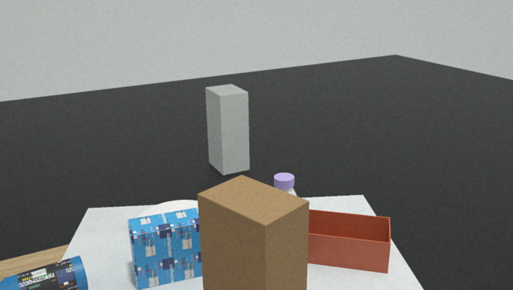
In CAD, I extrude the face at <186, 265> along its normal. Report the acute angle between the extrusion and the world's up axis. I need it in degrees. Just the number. 90
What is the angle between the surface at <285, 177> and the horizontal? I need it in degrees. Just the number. 1
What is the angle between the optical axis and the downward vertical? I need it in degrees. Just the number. 69
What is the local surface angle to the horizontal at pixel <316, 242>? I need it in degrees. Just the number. 90
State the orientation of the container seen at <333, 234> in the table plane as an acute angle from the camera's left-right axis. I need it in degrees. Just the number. 14
